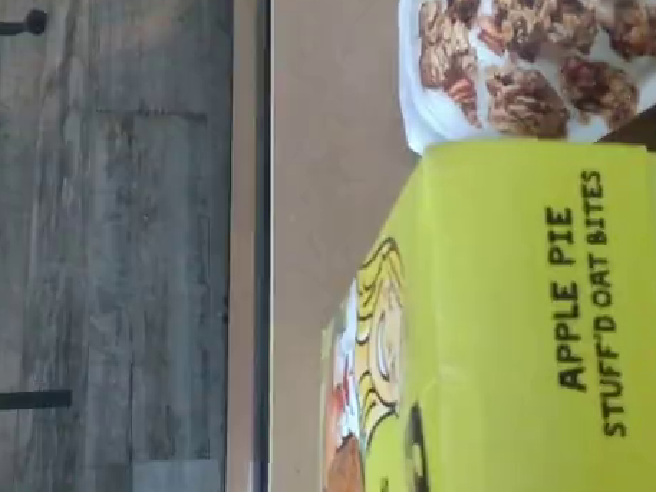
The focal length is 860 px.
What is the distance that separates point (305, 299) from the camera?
0.28 m

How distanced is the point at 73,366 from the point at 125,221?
18.3cm

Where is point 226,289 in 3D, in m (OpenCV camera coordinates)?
(-0.122, 0.051, 1.027)

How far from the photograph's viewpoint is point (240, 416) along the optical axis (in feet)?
2.99

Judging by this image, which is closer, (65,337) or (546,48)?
(546,48)

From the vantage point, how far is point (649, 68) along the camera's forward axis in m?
0.21

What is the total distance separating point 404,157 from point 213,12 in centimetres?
89.5

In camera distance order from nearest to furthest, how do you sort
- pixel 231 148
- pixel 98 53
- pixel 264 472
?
pixel 264 472 → pixel 231 148 → pixel 98 53

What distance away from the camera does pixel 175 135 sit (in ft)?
3.54

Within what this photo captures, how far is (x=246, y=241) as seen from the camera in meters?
0.97

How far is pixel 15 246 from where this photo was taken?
100.8cm

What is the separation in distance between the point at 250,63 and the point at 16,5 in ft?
1.04

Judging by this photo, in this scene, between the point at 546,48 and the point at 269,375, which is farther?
the point at 269,375

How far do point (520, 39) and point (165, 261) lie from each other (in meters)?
0.83

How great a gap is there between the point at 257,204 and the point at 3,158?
80.7cm

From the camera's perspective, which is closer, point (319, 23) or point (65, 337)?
point (319, 23)

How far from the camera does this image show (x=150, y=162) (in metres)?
1.06

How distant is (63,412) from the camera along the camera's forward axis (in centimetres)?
95.7

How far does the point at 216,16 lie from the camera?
1.14 meters

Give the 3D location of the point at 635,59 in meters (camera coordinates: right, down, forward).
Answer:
(0.073, -0.044, 0.212)

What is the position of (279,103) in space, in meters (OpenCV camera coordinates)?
(-0.017, -0.049, 0.304)

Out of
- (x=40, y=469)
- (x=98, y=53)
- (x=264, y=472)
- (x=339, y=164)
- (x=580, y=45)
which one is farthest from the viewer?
(x=98, y=53)

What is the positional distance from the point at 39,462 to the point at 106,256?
24.6 centimetres
